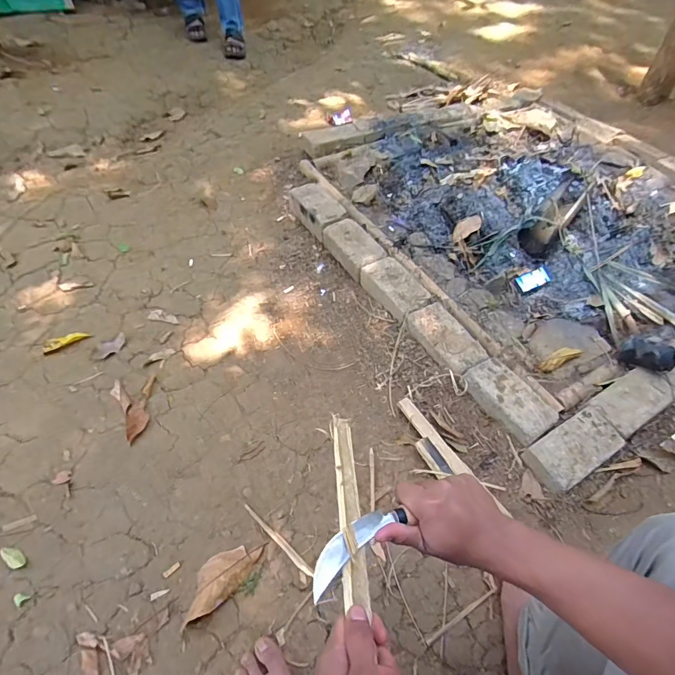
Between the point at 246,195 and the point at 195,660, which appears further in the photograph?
the point at 246,195

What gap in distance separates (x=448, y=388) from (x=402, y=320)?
223 millimetres

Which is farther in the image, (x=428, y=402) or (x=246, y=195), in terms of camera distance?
(x=246, y=195)

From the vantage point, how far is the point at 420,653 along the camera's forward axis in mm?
663

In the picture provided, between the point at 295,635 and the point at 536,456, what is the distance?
0.559 meters

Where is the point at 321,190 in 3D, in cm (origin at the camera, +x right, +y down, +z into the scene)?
(-4.5, -47.9, 145.4)

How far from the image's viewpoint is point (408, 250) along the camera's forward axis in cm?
129.3

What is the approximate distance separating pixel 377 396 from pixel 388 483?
0.217m

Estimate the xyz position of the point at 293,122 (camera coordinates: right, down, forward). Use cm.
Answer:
(-18.0, -92.2, 194.2)

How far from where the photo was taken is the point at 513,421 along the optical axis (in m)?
0.880

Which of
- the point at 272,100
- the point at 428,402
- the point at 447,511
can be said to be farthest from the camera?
the point at 272,100

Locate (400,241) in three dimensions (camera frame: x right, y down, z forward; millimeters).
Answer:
(198, -289, 1320)

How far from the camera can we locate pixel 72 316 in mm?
1223

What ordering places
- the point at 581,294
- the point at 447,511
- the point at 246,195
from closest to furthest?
the point at 447,511 < the point at 581,294 < the point at 246,195

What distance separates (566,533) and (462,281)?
70.1cm

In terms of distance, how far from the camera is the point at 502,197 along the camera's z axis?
1.439 metres

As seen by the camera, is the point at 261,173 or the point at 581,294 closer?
the point at 581,294

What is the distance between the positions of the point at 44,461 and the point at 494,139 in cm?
191.3

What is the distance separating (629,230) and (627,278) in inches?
10.52

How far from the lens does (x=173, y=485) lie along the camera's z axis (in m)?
0.890

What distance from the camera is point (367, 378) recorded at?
3.460 ft

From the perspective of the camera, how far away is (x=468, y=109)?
193.7cm

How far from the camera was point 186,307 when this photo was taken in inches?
48.82
